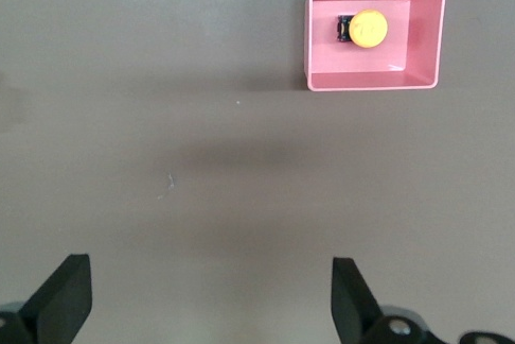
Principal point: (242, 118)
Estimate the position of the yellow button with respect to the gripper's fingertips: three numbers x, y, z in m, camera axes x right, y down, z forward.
0.140, -0.154, 0.256
